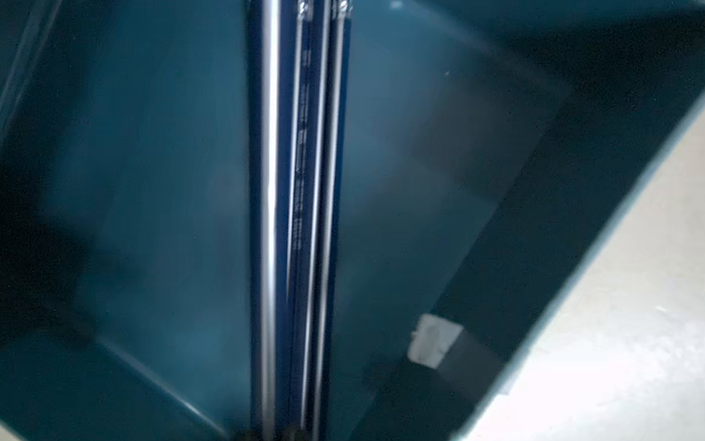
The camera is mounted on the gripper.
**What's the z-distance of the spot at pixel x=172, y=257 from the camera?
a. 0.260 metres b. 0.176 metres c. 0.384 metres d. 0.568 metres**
b.

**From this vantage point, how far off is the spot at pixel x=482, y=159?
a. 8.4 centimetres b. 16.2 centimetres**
b.

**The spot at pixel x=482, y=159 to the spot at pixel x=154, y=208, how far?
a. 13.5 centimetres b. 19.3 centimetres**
a.

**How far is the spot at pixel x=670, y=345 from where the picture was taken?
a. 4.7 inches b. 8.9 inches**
b.

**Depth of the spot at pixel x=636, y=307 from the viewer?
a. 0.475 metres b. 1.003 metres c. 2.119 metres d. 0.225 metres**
d.

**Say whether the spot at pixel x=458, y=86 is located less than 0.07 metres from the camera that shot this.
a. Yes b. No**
b.

